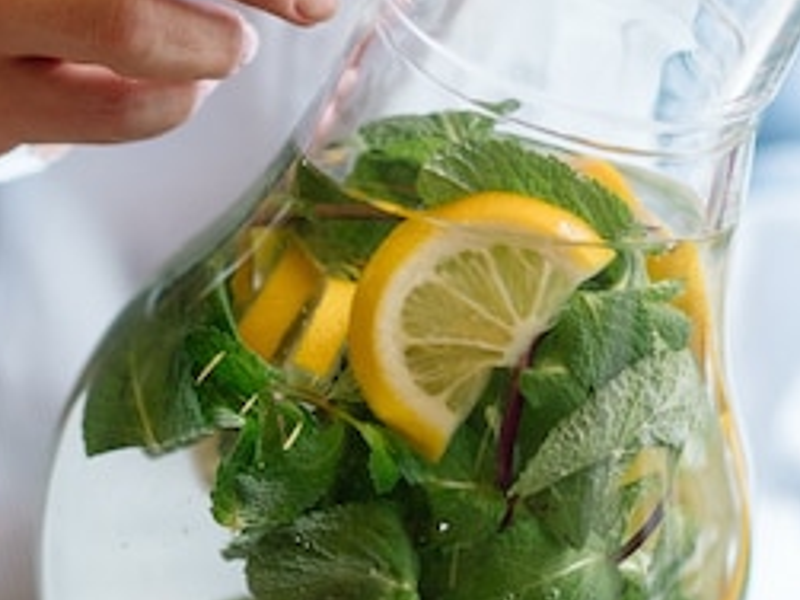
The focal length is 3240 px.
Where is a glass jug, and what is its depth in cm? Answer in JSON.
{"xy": [473, 330], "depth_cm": 58.2}
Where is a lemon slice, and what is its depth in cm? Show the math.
Location: (460, 304)
Edges: (368, 403), (556, 205)
Span in the image = sqrt((556 - 368)^2 + (403 - 205)^2) = 273 px
Actual span: about 4.9 cm
Depth = focal length * actual span / span in the image = 3240 * 4.9 / 273 = 58.2 cm
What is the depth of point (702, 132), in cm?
61.7
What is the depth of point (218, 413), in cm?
61.0
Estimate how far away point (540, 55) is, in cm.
62.7
